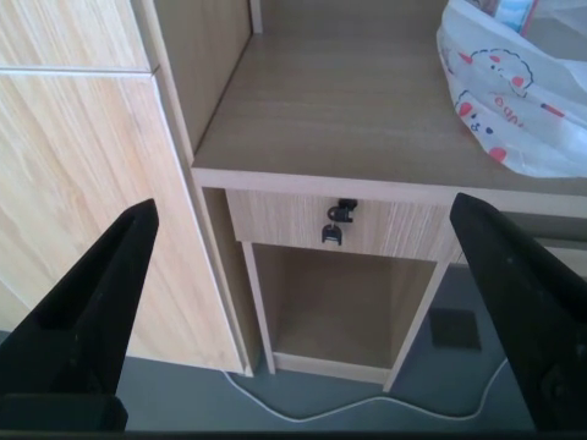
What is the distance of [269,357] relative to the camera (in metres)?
0.889

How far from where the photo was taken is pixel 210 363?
896mm

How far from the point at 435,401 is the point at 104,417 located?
3.488 ft

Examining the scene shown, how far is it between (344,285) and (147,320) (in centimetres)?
47.8

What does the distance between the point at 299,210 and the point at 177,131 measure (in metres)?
0.169

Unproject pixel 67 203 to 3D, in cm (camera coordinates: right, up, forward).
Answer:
(-30.2, 2.2, 51.9)

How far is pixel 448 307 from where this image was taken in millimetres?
1099

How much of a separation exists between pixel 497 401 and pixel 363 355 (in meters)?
0.358

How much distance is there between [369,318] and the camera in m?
0.956

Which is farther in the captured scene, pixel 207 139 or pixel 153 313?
pixel 153 313

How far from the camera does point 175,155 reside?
431 millimetres

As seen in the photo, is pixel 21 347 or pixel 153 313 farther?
pixel 153 313

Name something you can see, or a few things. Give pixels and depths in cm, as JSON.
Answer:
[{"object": "drawer lock", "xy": [340, 216], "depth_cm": 47.5}]

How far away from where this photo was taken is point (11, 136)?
0.439m

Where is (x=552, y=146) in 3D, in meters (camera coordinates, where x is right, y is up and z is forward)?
(0.237, 0.068, 0.384)

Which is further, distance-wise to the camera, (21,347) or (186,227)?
(186,227)

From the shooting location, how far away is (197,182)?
45.7cm

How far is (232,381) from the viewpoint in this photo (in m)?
0.966
